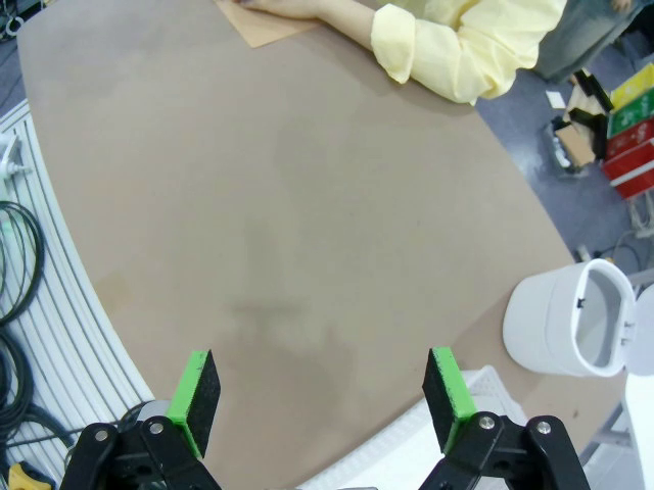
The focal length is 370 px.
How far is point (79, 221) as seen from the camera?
1.300ft

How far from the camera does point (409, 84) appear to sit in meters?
0.512

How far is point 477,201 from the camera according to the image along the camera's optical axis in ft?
1.608

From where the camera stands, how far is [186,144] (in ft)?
1.437

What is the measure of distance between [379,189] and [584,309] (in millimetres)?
338

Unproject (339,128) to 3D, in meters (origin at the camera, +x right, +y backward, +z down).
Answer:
(0.017, -0.476, -0.168)

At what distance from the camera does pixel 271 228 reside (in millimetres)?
435

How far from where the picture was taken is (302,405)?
15.76 inches

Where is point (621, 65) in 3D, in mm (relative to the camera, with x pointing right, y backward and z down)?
(2483, -2097, -1587)

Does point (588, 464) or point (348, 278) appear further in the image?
point (588, 464)

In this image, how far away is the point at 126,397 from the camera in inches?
19.25

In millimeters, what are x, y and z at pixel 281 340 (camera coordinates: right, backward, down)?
(-51, -411, 98)

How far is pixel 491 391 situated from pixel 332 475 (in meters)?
0.195

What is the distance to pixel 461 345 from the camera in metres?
0.445

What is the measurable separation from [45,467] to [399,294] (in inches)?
26.16

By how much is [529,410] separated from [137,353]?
52.2 centimetres

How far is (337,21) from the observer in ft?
1.578

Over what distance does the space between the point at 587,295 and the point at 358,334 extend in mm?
322

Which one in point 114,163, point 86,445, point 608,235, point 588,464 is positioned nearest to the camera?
point 86,445

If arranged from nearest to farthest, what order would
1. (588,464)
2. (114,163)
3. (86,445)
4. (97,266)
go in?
(86,445) < (97,266) < (114,163) < (588,464)

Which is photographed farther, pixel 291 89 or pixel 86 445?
pixel 291 89

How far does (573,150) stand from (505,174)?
57.22 inches

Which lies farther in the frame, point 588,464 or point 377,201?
point 588,464
